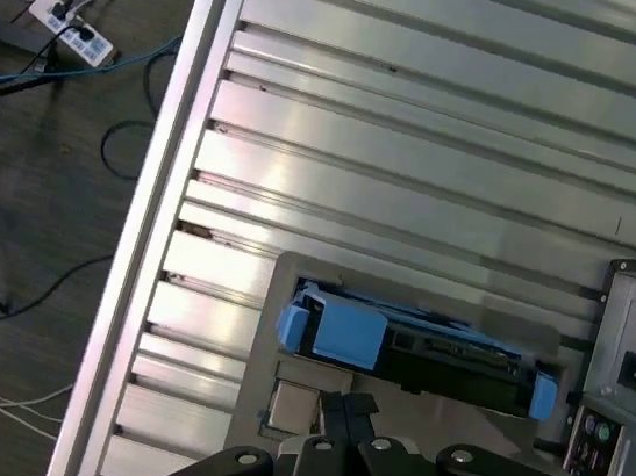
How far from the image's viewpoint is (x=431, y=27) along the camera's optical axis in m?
0.36

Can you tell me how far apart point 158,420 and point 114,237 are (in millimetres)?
939

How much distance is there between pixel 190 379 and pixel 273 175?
16.4 cm

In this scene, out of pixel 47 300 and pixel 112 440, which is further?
pixel 47 300

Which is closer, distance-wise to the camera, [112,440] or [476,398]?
[476,398]

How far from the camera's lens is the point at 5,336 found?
1.16 metres

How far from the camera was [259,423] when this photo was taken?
326mm

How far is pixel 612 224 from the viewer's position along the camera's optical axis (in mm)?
350

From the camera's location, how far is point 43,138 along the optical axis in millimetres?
1179

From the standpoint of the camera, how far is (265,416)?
0.32 metres

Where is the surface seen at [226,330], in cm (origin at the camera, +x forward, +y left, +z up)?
(34.3, 6.8, -6.9)

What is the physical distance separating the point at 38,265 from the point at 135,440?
3.328 ft

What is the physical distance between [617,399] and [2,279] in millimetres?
1325

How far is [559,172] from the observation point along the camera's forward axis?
1.155 ft

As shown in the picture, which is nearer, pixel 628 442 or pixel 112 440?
pixel 628 442

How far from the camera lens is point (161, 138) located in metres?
0.35

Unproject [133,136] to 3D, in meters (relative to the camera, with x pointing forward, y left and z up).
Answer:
(1.187, 0.479, 0.264)

